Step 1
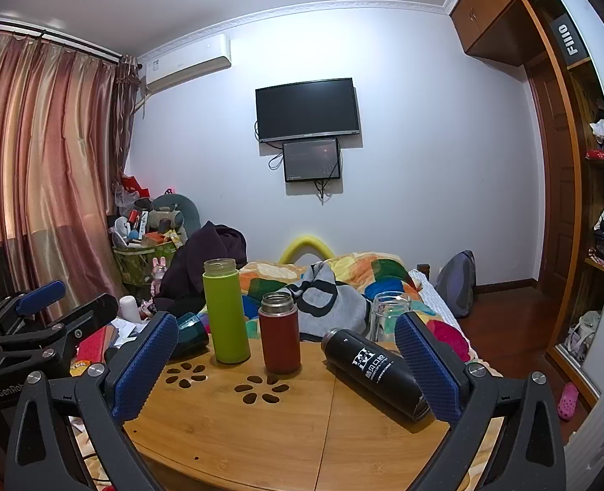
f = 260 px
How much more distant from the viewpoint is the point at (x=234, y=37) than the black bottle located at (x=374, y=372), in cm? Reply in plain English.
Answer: Roughly 136.8 centimeters farther from the camera.
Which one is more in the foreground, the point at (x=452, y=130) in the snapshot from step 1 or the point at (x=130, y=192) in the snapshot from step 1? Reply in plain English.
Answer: Pretty sure it's the point at (x=452, y=130) in the snapshot from step 1.
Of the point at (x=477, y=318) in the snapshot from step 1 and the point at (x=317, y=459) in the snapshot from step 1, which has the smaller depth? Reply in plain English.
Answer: Should be the point at (x=317, y=459) in the snapshot from step 1.
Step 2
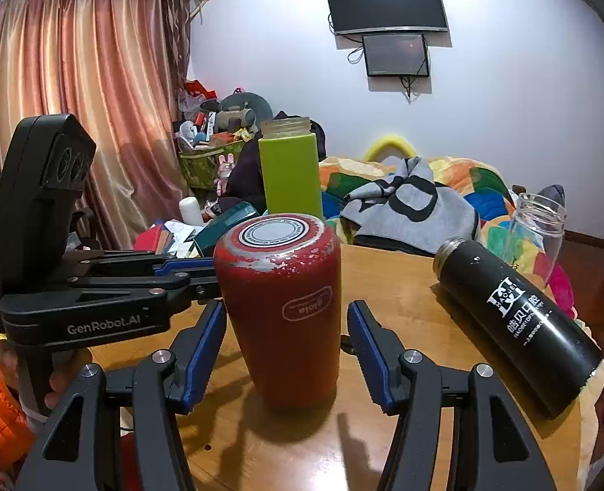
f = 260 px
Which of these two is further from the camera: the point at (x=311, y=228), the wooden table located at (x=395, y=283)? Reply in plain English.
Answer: It would be the wooden table located at (x=395, y=283).
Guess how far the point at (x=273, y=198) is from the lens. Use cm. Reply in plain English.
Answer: It's roughly 27.6 centimeters from the lens.
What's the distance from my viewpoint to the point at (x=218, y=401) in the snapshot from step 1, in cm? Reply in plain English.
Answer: The camera is 30.7 centimeters from the point at (x=218, y=401) in the snapshot from step 1.
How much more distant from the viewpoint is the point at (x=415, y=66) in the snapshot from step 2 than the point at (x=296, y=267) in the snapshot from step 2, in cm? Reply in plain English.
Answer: Around 107.9 centimeters, I think.
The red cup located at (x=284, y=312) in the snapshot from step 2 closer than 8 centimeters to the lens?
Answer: no
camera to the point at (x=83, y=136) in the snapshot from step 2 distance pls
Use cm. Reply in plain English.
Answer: It's about 9.7 centimeters away.
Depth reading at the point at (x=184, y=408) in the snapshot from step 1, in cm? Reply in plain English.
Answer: Looks like 28.2 centimeters.
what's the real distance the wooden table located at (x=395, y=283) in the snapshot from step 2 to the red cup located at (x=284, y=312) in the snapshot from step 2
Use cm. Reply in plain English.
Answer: Close to 21.4 centimeters.
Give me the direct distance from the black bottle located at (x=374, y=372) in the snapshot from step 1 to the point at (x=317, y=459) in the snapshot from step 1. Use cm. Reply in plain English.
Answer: Just about 13.4 centimeters.
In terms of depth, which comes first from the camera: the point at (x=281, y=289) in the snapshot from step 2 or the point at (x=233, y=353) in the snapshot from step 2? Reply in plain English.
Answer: Going with the point at (x=281, y=289) in the snapshot from step 2.
